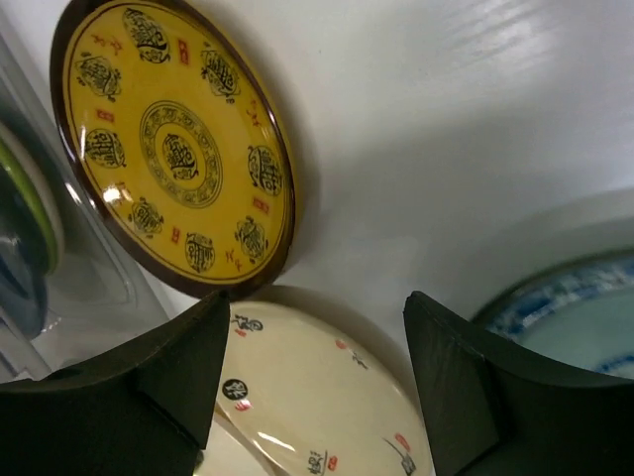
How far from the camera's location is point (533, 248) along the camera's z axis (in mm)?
133

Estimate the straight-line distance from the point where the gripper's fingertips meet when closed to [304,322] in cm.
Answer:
5.7

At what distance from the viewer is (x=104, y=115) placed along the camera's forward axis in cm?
20.2

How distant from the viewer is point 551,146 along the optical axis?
11.6 centimetres

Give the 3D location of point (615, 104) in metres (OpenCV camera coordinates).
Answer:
(0.079, -0.038, 0.105)

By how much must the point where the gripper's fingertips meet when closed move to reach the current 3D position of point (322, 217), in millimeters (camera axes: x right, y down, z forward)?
(2, -33, 22)

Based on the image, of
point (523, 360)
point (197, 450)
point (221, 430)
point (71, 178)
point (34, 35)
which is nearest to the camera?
point (523, 360)

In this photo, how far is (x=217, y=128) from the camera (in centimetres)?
17.3

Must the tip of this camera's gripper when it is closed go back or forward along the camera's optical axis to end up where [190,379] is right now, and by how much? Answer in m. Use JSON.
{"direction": "back", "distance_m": 0.046}

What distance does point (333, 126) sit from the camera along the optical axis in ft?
0.488

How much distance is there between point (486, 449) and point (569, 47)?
0.339 ft

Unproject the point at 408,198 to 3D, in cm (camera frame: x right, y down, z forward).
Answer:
(3.2, -1.7, 14.7)

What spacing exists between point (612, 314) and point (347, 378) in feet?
0.420

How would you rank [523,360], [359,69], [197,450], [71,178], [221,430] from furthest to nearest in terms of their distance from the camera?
[221,430]
[71,178]
[359,69]
[197,450]
[523,360]

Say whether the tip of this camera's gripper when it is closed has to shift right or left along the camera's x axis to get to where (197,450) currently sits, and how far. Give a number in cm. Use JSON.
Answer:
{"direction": "left", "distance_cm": 3.3}

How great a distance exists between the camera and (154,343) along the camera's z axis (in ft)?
0.305

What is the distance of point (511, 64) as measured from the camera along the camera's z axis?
11.2 cm

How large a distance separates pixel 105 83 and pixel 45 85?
0.066 m

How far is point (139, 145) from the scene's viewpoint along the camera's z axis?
0.668 feet

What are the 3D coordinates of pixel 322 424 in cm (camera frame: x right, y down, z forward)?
(-0.1, 11.5, 24.5)

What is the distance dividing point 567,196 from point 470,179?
1.17 inches

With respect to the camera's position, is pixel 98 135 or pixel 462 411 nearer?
pixel 462 411

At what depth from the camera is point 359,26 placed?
12.7cm

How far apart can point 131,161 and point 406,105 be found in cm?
15.5

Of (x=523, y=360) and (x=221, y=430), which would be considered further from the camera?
(x=221, y=430)
